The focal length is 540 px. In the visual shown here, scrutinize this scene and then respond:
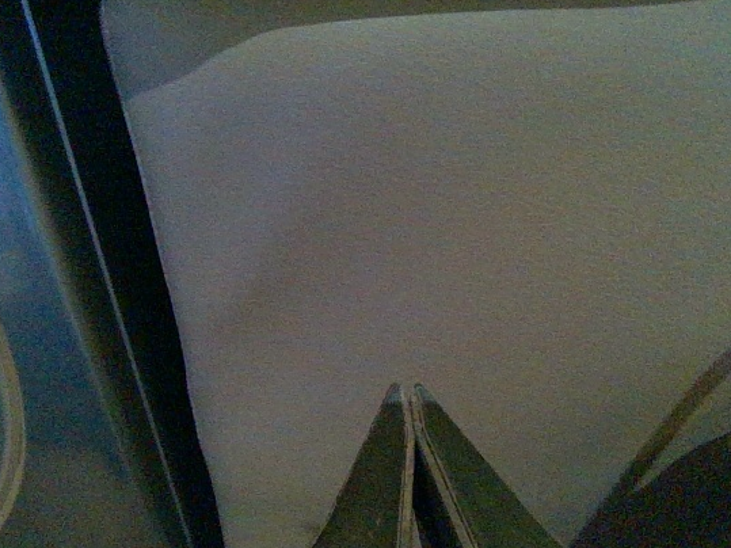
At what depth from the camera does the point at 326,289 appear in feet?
0.86

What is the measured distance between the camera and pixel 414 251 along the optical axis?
9.89 inches

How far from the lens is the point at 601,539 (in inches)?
13.51

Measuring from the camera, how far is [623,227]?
0.798 feet

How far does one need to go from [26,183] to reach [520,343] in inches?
9.46

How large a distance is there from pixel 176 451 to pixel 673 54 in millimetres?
340

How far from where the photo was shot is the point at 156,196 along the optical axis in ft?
0.81

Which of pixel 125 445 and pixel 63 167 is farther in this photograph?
pixel 125 445

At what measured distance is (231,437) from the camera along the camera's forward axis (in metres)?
0.32

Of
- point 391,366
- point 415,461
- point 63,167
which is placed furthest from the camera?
point 391,366

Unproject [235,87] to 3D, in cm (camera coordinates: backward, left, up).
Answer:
(-21.8, 5.3, 7.6)

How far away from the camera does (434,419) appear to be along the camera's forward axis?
0.292 ft

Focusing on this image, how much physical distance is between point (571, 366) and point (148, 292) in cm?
22.9

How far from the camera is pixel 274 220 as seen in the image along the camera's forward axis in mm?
246

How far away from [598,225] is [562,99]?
60mm

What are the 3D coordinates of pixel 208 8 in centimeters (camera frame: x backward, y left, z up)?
(-20.5, 6.0, 10.2)

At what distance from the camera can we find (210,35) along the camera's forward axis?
0.21m

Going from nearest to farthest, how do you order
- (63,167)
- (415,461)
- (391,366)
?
1. (415,461)
2. (63,167)
3. (391,366)

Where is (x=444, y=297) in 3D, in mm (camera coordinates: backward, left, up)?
(-263, -38, -12)

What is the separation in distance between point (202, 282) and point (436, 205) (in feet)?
0.40

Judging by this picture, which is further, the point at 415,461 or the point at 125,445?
the point at 125,445

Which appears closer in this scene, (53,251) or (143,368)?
(53,251)

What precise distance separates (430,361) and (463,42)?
0.15 metres
